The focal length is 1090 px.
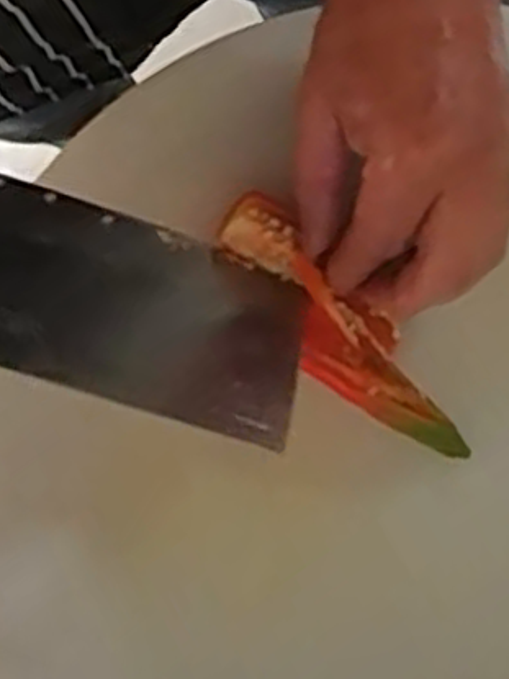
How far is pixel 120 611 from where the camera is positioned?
438 millimetres

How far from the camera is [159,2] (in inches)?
21.15

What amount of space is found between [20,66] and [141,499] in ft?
0.795

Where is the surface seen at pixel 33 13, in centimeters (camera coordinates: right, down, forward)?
(-10.2, -14.9, 48.5)

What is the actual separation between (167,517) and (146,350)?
8.9cm

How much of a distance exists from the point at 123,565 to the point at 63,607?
2.7 centimetres

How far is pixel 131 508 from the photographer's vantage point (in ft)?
1.461

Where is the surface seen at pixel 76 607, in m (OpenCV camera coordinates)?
(-0.068, 0.100, 0.437)

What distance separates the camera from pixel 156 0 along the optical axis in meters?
0.533

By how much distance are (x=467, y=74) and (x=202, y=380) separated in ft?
0.458

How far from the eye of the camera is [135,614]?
1.438ft

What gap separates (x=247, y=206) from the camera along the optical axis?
1.384 feet

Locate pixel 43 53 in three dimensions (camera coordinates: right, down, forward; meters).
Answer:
(-0.108, -0.146, 0.541)

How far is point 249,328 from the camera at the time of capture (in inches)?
15.92

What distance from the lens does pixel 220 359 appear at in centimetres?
39.0

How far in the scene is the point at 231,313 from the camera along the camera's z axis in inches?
16.04
